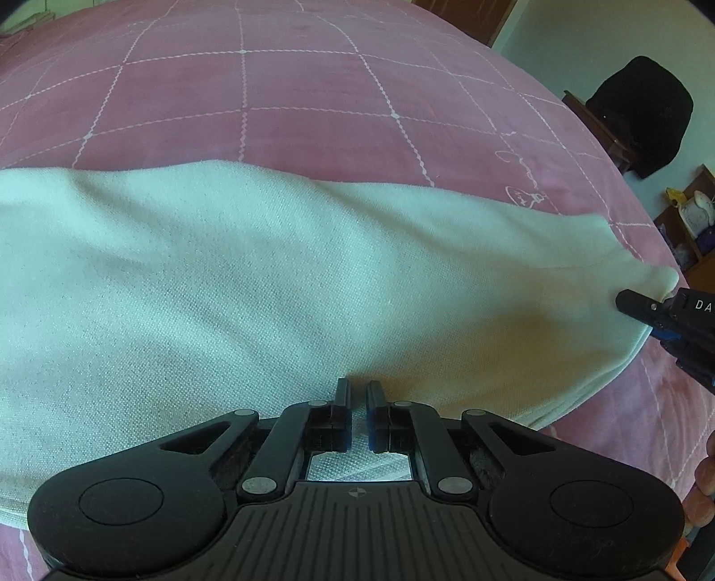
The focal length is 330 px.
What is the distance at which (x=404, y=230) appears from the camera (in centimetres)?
19.1

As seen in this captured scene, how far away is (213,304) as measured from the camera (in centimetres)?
13.6

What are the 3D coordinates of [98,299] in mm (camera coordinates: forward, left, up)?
(123, 123, 5)

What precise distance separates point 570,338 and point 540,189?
20.3 cm

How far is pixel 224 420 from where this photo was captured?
8.6cm

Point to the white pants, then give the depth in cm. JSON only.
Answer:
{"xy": [250, 286], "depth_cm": 14.6}

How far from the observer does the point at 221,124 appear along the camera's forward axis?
0.239 m

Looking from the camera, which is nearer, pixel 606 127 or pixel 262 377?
pixel 262 377

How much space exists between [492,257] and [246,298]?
0.521ft

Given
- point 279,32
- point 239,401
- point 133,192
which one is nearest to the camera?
point 239,401

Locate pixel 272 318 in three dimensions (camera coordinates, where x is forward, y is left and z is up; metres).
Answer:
(0.143, 0.037, -0.004)

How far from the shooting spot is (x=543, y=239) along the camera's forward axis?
241 millimetres

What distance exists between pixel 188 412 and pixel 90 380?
2.03 inches

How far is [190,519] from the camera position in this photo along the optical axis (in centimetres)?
4.6

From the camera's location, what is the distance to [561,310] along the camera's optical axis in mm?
202

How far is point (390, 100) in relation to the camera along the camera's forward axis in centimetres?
31.8

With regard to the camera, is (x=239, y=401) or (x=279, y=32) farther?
(x=279, y=32)

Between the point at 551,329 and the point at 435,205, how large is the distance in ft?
0.377
